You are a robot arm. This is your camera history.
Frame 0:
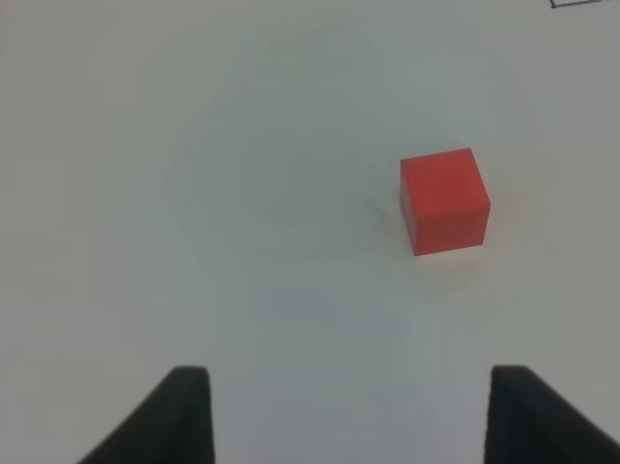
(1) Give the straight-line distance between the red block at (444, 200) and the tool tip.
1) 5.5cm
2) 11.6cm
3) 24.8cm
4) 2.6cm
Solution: 3) 24.8cm
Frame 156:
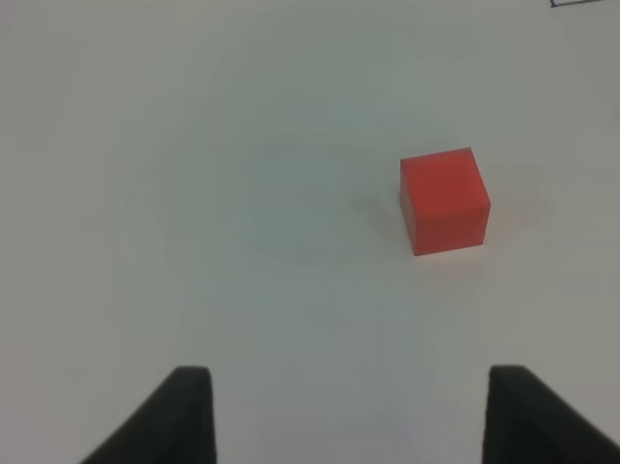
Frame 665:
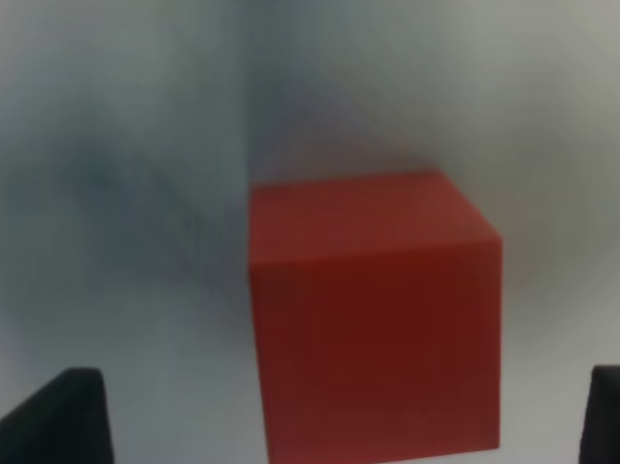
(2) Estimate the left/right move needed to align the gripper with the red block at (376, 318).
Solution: 0.3cm right
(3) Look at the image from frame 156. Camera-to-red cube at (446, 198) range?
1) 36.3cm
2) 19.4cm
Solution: 1) 36.3cm
